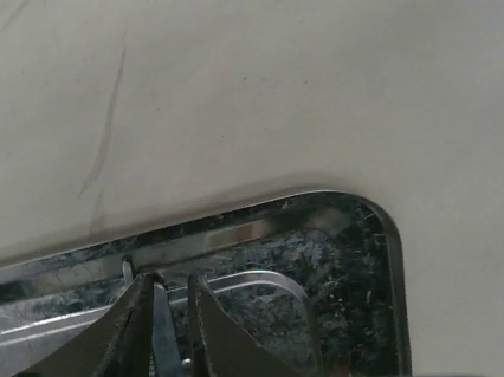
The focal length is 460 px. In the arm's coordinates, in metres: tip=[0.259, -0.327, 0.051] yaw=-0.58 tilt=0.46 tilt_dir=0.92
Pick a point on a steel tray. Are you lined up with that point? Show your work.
Steel tray: at (349, 261)
Spot straight below the gripper: (171, 236)
Error right in the image ≈ 0.073 m
Error up in the image ≈ -0.013 m
Image right, in the arm's axes = (cos(yaw), sin(yaw)) = (cos(-0.58), sin(-0.58)) = (0.836, -0.548)
Image up, in the arm's axes = (-sin(yaw), cos(yaw)) = (0.548, 0.836)
Move = error right × image right + error up × image up = 0.073 × (0.836, -0.548) + (-0.013) × (0.548, 0.836) = (0.054, -0.051) m
New position = tip + move = (0.259, -0.327) + (0.054, -0.051) = (0.313, -0.378) m
Distance to move = √(0.054² + (-0.051)²) = 0.074 m
Lined up (within 0.02 m)? 0.074 ≥ 0.02, so no
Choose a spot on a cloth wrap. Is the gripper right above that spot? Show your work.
Cloth wrap: at (284, 60)
Spot straight below the gripper: (171, 236)
Error right in the image ≈ 0.040 m
Error up in the image ≈ 0.065 m
Image right, in the arm's axes = (cos(yaw), sin(yaw)) = (cos(-0.58), sin(-0.58)) = (0.836, -0.548)
Image up, in the arm's axes = (-sin(yaw), cos(yaw)) = (0.548, 0.836)
Move = error right × image right + error up × image up = 0.040 × (0.836, -0.548) + 0.065 × (0.548, 0.836) = (0.069, 0.032) m
New position = tip + move = (0.259, -0.327) + (0.069, 0.032) = (0.328, -0.295) m
Distance to move = √(0.069² + 0.032²) = 0.076 m
Lined up (within 0.02 m)? 0.076 ≥ 0.02, so no
